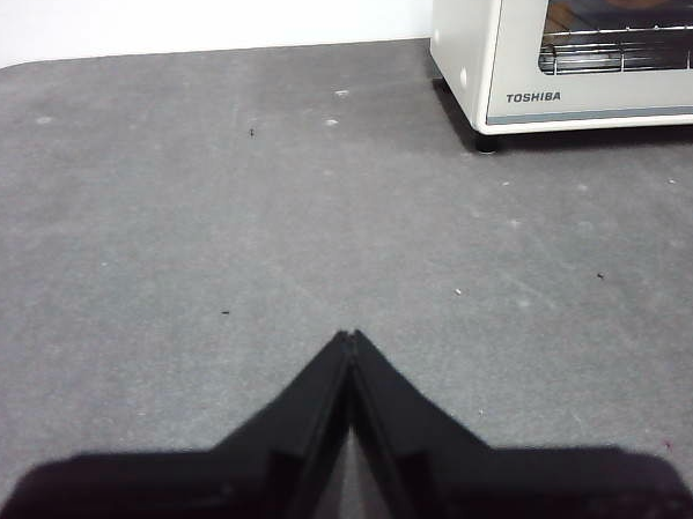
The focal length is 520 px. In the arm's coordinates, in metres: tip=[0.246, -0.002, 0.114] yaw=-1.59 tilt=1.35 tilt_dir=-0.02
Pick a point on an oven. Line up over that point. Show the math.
Oven: pixel (542, 47)
Going straight down, the gripper lands: below the picture
Offset right in the picture ≈ 0.137 m
Offset up in the picture ≈ 0.299 m
Picture right, in the arm's axes = (cos(yaw), sin(yaw)) = (cos(-1.59), sin(-1.59)) = (-0.019, -1.000)
Picture up, in the arm's axes = (-sin(yaw), cos(yaw)) = (1.000, -0.019)
Move = offset right * picture right + offset up * picture up = 0.137 * (-0.019, -1.000) + 0.299 * (1.000, -0.019) = (0.296, -0.143) m
Target = tip + move = (0.246, -0.002) + (0.296, -0.143) = (0.542, -0.145) m
Distance to move = sqrt(0.296^2 + (-0.143)^2) = 0.329 m
Lined up already (within 0.02 m)? 0.329 >= 0.02, so no
